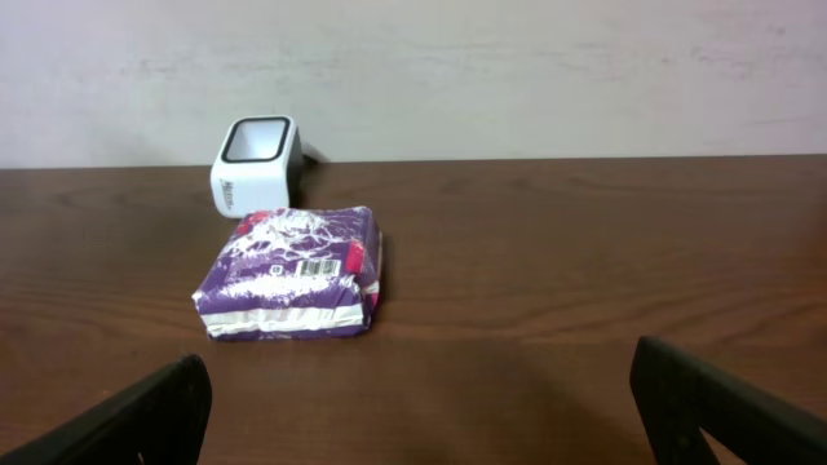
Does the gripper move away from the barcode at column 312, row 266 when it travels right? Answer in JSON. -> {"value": true}
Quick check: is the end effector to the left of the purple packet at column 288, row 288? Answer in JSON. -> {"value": false}
